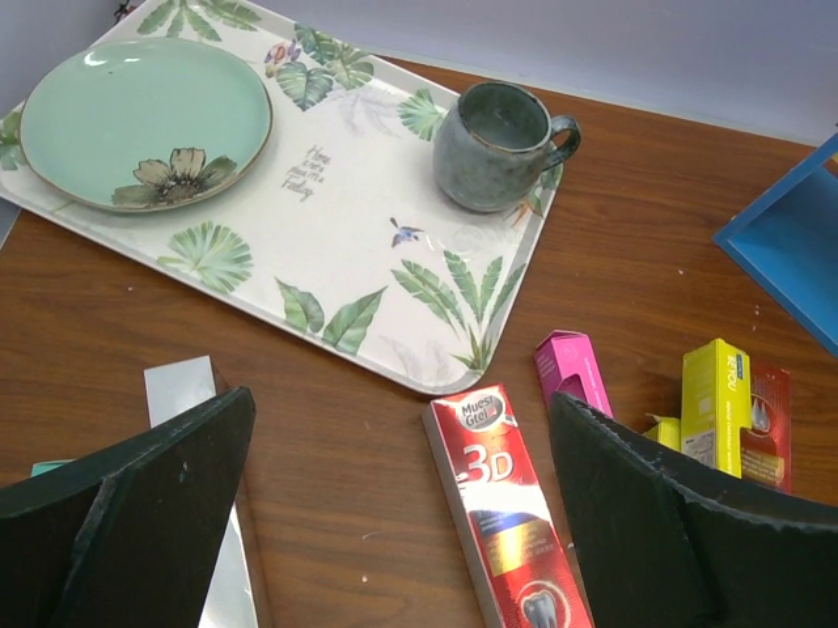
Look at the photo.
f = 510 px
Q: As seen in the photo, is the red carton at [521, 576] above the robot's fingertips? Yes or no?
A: no
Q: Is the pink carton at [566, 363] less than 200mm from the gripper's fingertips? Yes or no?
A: no
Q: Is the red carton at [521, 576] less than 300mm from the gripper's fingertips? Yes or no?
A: yes
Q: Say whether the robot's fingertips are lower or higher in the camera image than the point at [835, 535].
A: higher
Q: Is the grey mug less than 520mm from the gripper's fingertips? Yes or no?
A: yes
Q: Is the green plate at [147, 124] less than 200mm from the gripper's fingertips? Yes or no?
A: no
